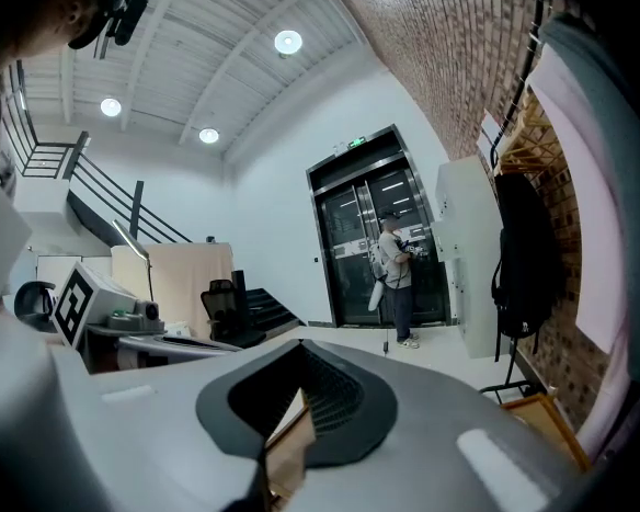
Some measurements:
depth at the spot at (287, 243) ... 3.5 m
farther item, the spot at (443, 300) vs the spot at (235, 227) ... the spot at (235, 227)
the spot at (298, 265) depth value ... 3.4 m
real distance the spot at (386, 228) to the spot at (443, 300) ... 1.4 m
